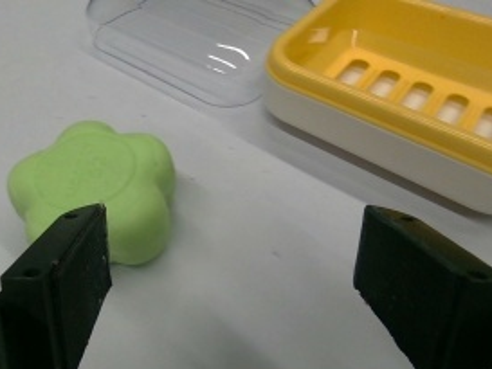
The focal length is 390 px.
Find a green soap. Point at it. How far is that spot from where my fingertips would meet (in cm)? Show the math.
Where the fingertips would meet: pixel (230, 238), depth ≈ 11.2 cm
Green soap: pixel (109, 166), depth ≈ 14.4 cm
Forward = object depth - fingertip depth = 14.4 - 11.2 = 3.2 cm
Right of the fingertips ≈ -4.2 cm
Down from the fingertips ≈ -2.5 cm
Straight-line distance = √(forward² + right² + down²) = √(3.2² + (-4.2)² + (-2.5)²) = 5.8 cm
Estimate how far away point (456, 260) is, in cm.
7.1
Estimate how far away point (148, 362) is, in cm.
13.7
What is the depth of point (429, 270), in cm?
7.4
